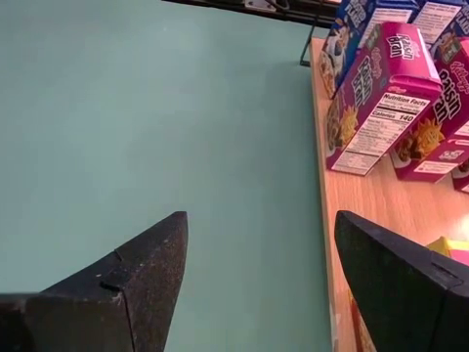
what length is the pink cereal box seen at [390, 88]
In cm, please. Round it. Tell me briefly.
Roughly 13 cm at its longest.

How far does the camera sit from the pink cereal box seen at [390, 88], in cm? Round it. Tell me briefly.
I'd estimate 23 cm.

